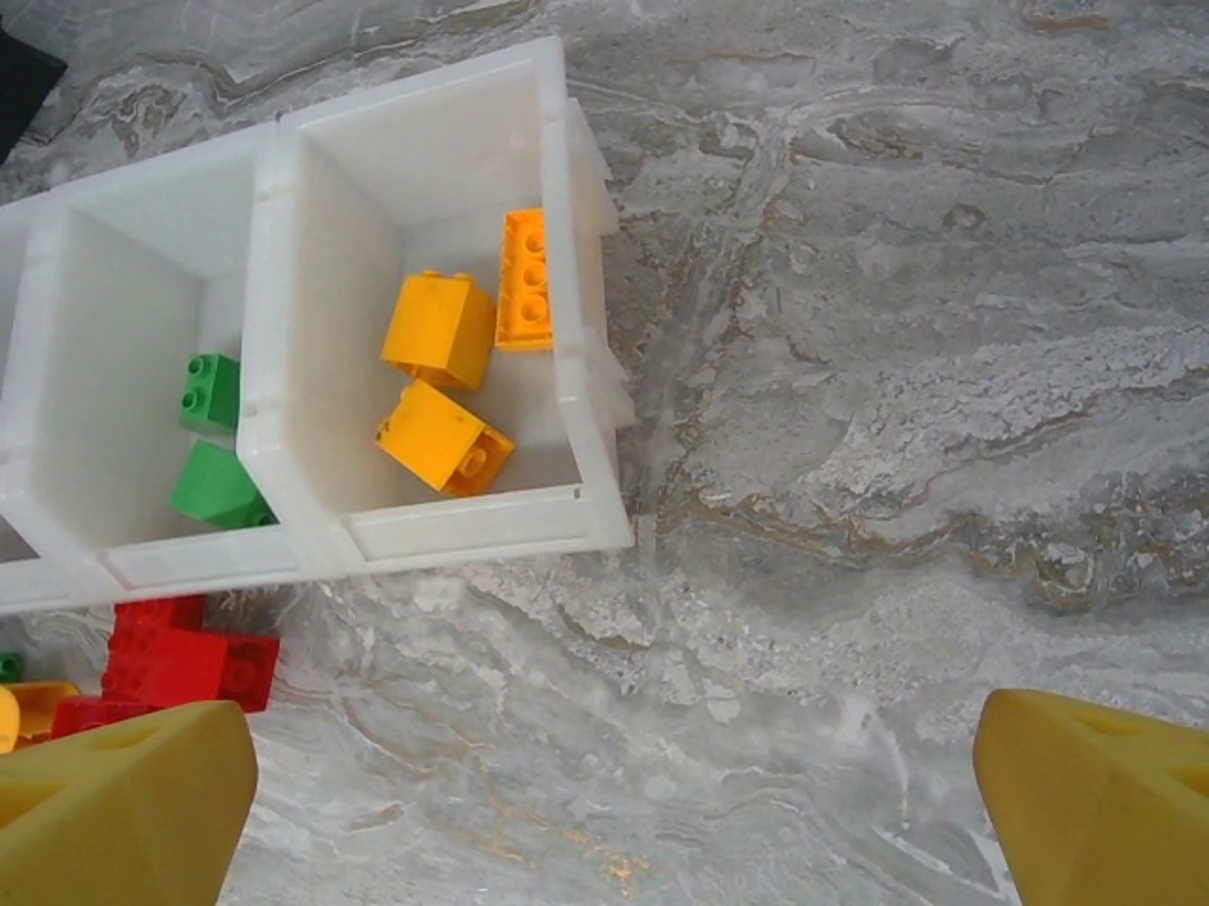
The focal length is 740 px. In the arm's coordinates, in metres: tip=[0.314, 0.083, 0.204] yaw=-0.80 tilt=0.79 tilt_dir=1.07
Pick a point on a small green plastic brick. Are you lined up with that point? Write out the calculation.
Small green plastic brick: pixel (212, 385)
Going straight down, the gripper lands at: (766, 697)
Error right in the image ≈ -0.234 m
Error up in the image ≈ 0.139 m
Image right, in the arm's axes = (cos(yaw), sin(yaw)) = (cos(-0.80), sin(-0.80)) = (0.697, -0.717)
Image up, in the arm's axes = (-sin(yaw), cos(yaw)) = (0.717, 0.697)
Move = error right × image right + error up × image up = -0.234 × (0.697, -0.717) + 0.139 × (0.717, 0.697) = (-0.063, 0.265) m
Target = tip + move = (0.314, 0.083) + (-0.063, 0.265) = (0.251, 0.348) m
Distance to move = √((-0.063)² + 0.265²) = 0.272 m
Lined up (within 0.02 m)? 0.272 ≥ 0.02, so no
